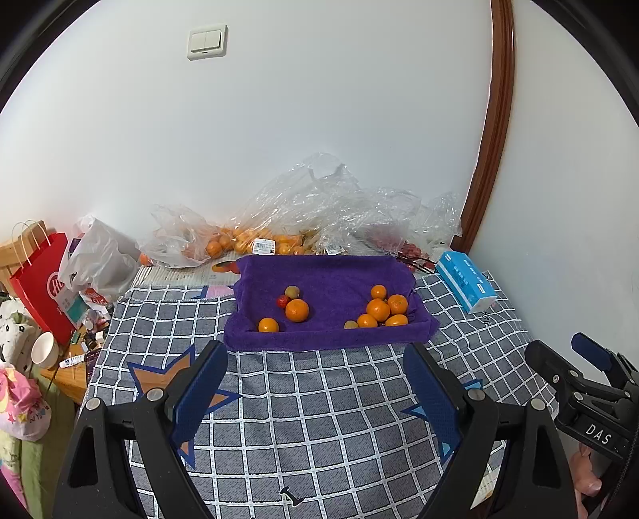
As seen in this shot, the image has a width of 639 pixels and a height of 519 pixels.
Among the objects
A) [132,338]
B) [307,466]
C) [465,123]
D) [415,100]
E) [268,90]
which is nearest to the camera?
[307,466]

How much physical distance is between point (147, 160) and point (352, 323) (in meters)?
0.608

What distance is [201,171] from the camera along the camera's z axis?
0.510 metres

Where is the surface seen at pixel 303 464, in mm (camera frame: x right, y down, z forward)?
(-15, 230, 239)

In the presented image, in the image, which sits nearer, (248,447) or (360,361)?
(248,447)

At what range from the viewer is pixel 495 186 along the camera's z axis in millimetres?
579

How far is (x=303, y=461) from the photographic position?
24.2 centimetres

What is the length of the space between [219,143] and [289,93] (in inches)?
7.78

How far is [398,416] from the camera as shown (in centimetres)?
29.6

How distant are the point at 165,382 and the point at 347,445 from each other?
27.6 centimetres

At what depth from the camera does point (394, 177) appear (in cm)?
60.6

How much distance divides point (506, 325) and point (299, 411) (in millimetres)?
496

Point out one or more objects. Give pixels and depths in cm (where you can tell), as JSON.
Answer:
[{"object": "grey checked cloth", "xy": [320, 419], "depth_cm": 29.1}, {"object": "red paper bag", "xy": [40, 280]}, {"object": "purple towel", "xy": [330, 280], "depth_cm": 52.2}, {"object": "small red fruit", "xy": [283, 302], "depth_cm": 43.5}]

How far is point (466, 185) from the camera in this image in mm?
646

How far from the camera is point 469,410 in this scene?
0.210ft

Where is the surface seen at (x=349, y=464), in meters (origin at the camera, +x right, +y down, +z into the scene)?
(0.043, 0.236, 0.243)

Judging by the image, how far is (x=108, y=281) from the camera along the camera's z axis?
462mm

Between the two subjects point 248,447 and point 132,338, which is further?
point 132,338
